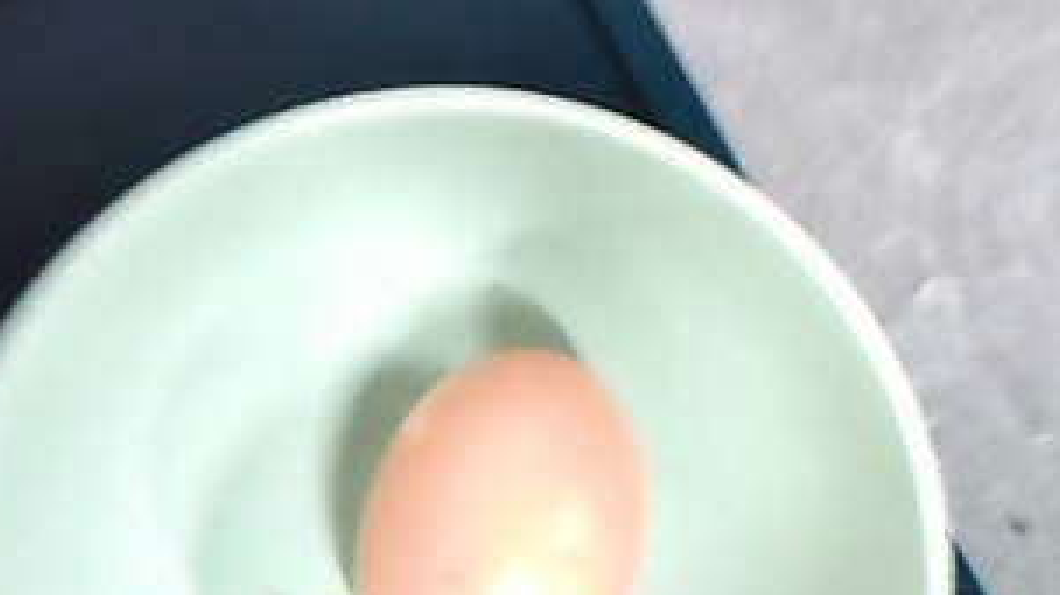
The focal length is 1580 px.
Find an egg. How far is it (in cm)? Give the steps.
Pixel: (498, 540)
Edge pixels: (370, 498), (634, 580)
Apparent size = sqrt((634 - 370)^2 + (580 - 498)^2) = 276 px
Physical size ≈ 4.4 cm
Distance from the camera = focal length * physical size / apparent size = 1580 * 4.4 / 276 = 25.2 cm
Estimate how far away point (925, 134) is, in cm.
31.8
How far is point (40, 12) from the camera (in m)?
0.27
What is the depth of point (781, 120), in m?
0.31
